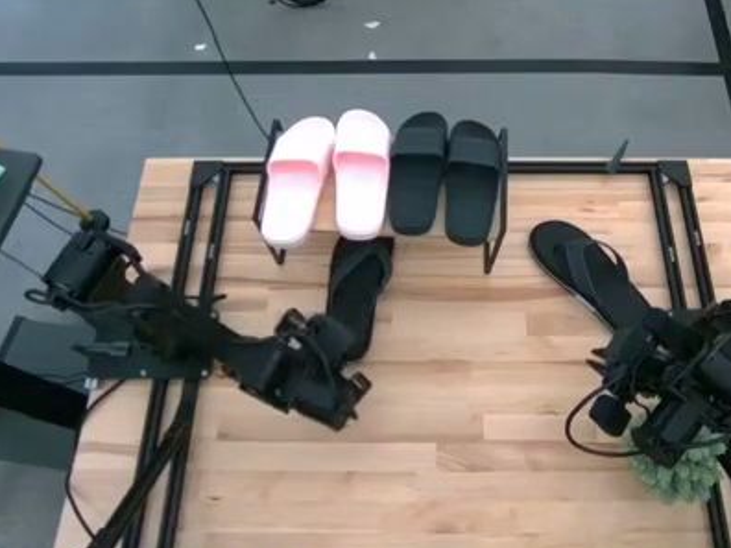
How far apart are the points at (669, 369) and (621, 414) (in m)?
0.09
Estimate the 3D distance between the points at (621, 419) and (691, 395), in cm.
12.8
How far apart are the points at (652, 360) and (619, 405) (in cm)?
7.6
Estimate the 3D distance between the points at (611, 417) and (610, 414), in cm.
0.7
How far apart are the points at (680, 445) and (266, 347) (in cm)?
52.3
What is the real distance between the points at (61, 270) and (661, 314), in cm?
76.0
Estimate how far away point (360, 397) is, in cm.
90.1
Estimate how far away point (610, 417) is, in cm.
78.7
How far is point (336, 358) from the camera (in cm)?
88.6
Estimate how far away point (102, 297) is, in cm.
70.9
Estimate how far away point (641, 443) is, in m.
0.72
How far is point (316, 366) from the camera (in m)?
0.87
